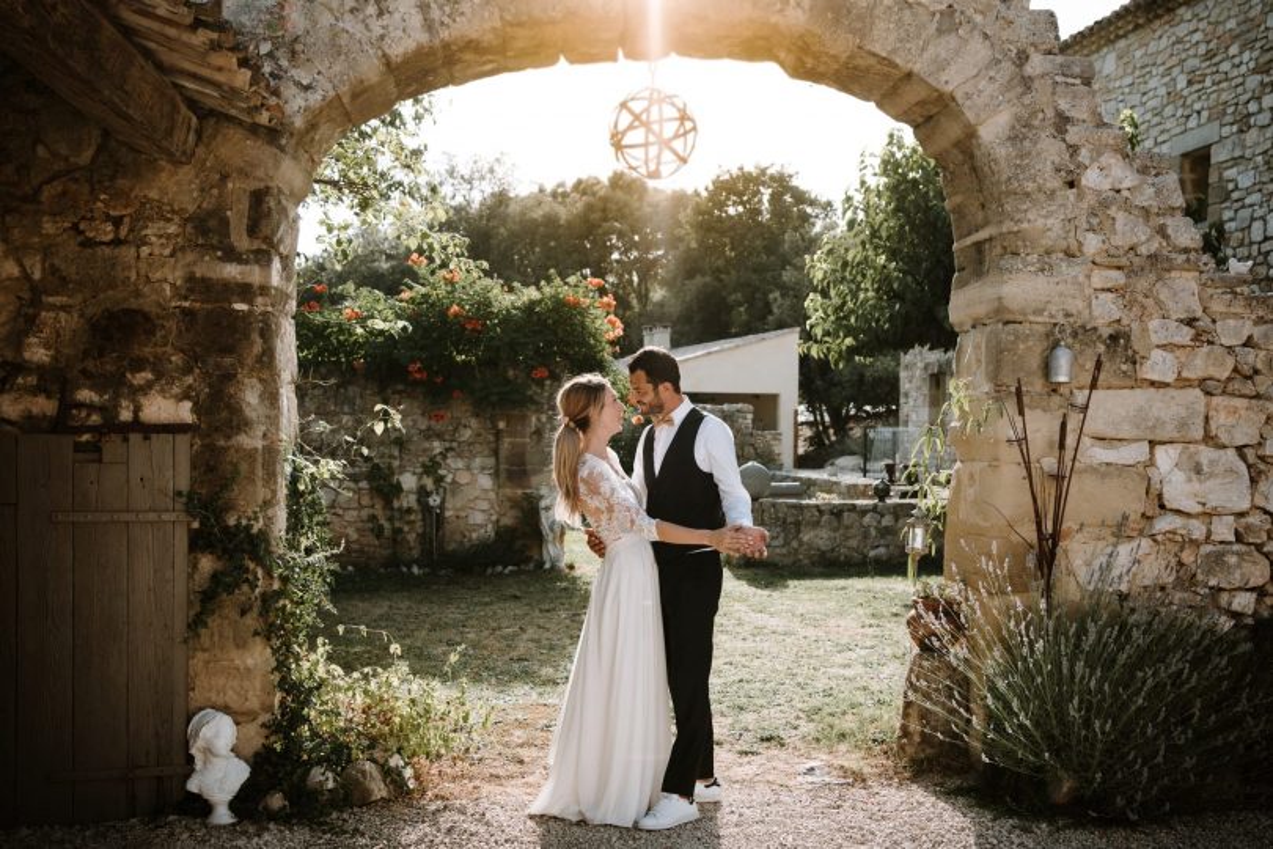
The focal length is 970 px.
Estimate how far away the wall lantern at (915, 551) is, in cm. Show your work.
Edges: (912, 510), (916, 581)
Actual size ≈ 35.8 cm
Apparent size = sqrt((916 - 912)^2 + (581 - 510)^2) = 71 px
Depth = focal length * actual size / apparent size = 970 * 35.8 / 71 = 489.1 cm
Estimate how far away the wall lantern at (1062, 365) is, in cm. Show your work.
Edges: (1061, 341), (1057, 384)
Actual size ≈ 18.4 cm
Apparent size = sqrt((1061 - 1057)^2 + (384 - 341)^2) = 43 px
Depth = focal length * actual size / apparent size = 970 * 18.4 / 43 = 415.1 cm
